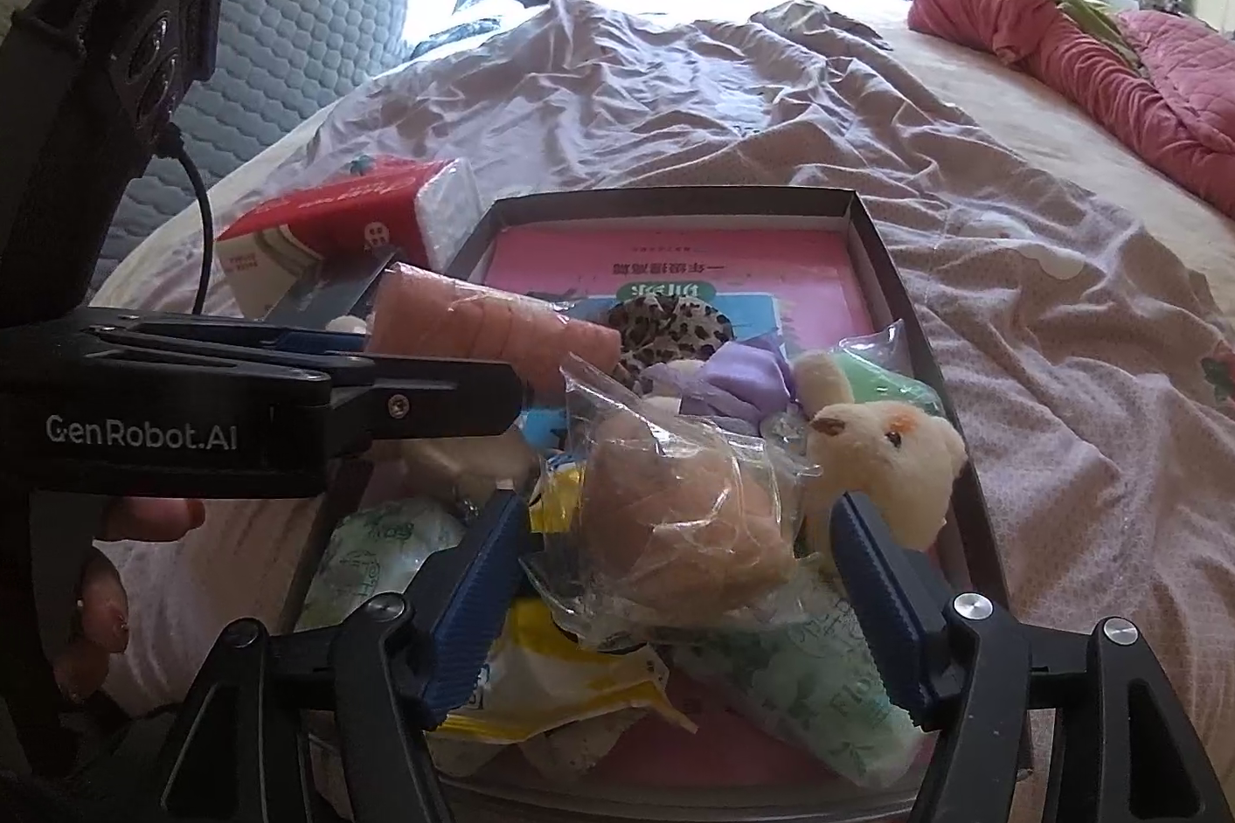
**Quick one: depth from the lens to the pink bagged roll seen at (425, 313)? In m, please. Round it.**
0.15 m, roughly.

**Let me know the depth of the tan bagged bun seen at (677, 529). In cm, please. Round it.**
The camera is 11 cm from the tan bagged bun seen at (677, 529).

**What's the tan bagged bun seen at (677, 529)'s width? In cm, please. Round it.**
Probably around 5 cm.

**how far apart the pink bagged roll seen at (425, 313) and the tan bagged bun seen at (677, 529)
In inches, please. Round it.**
4 in

